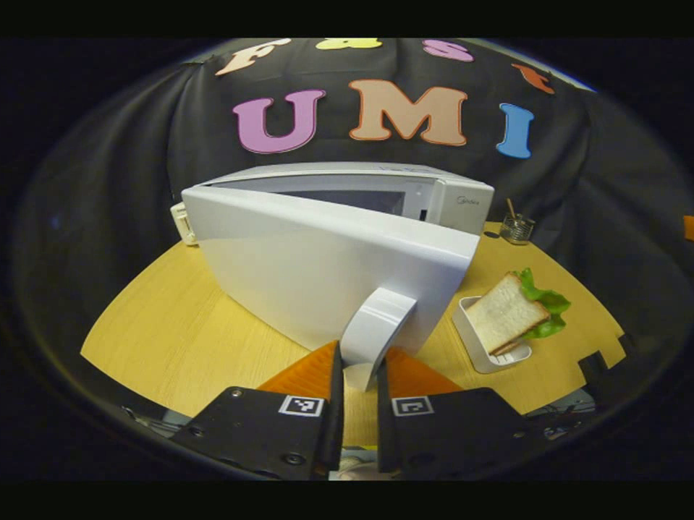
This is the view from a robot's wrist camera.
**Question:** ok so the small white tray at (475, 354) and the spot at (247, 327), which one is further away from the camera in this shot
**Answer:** spot at (247, 327)

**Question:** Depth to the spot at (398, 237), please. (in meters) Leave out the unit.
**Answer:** 0.100

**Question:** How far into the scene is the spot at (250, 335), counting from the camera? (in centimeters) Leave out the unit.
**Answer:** 29.7

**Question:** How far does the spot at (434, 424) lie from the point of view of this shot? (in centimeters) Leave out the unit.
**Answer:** 5.3

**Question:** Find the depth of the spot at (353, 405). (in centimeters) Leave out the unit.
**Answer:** 20.5

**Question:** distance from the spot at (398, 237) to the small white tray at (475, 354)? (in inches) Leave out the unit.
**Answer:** 9.6

